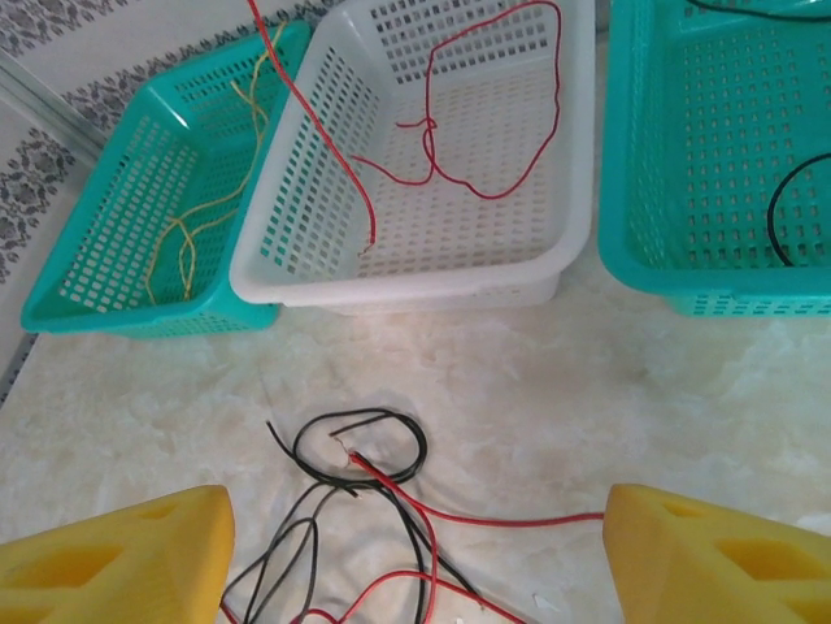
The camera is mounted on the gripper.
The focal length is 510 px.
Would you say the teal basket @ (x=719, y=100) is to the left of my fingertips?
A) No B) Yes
A) No
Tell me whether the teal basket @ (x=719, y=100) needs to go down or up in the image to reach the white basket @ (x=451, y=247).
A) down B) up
A) down
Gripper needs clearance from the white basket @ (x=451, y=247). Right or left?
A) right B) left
B) left
